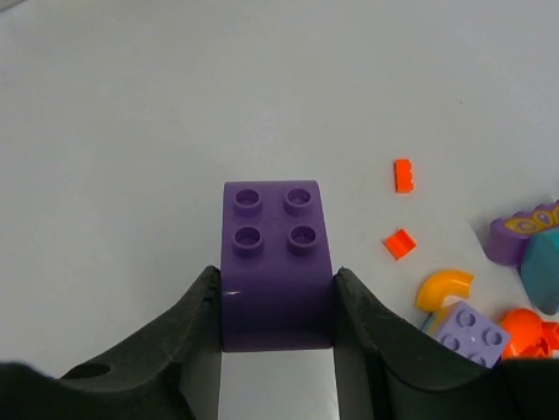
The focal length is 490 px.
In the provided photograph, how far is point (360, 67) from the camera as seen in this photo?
38.1cm

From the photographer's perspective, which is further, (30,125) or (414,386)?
(30,125)

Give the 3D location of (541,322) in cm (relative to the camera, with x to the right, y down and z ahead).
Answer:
(16.4, 7.0, 30.0)

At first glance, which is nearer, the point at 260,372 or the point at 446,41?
the point at 260,372

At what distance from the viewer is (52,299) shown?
0.34 metres

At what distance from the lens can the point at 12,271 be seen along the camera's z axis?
13.48 inches

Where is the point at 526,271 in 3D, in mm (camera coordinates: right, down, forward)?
(163, 41, 316)

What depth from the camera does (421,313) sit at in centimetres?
32.2

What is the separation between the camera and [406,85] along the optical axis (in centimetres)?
37.5

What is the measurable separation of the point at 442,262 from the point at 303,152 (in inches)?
4.99

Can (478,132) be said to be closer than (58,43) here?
Yes

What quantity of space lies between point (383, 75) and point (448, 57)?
0.06 metres

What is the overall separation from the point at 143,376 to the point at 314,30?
369 mm

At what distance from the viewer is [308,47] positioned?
389 mm

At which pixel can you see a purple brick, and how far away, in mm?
(273, 239), 142 mm

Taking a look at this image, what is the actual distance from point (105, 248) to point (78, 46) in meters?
0.18

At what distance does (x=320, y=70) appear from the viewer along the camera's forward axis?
0.38 metres

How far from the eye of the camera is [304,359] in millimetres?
316
